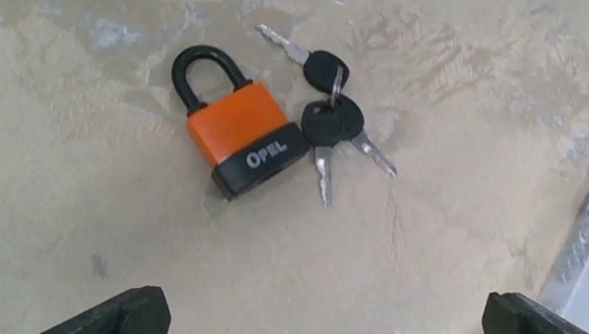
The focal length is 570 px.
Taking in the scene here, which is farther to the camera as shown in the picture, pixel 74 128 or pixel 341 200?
pixel 341 200

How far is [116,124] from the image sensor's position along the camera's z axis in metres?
0.273

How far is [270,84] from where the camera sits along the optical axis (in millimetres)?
300

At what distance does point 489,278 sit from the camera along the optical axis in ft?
1.036

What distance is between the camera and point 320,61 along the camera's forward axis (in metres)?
0.305

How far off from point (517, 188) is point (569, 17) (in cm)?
13.3

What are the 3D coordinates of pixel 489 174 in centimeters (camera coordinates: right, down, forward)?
(11.7, 0.4, 33.0)

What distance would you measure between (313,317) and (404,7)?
0.186m

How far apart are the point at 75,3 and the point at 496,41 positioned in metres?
0.239

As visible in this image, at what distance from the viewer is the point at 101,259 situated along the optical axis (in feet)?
0.847

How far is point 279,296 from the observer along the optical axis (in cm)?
27.8

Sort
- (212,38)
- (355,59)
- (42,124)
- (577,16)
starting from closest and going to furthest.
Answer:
(42,124), (212,38), (355,59), (577,16)

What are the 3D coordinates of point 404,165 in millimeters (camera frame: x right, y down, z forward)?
(62, -1, 314)

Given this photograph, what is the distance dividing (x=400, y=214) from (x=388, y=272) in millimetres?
33

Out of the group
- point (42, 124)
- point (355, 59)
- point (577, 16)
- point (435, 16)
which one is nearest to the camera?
point (42, 124)

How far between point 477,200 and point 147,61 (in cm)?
19.4

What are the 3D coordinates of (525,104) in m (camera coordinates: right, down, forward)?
(0.146, -0.040, 0.349)

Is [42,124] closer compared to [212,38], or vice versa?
[42,124]

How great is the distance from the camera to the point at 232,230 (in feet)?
0.912

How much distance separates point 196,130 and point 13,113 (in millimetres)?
78

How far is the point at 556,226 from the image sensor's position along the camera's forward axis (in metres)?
0.338

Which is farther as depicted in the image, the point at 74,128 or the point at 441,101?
the point at 441,101

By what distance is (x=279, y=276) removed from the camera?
28.0 centimetres
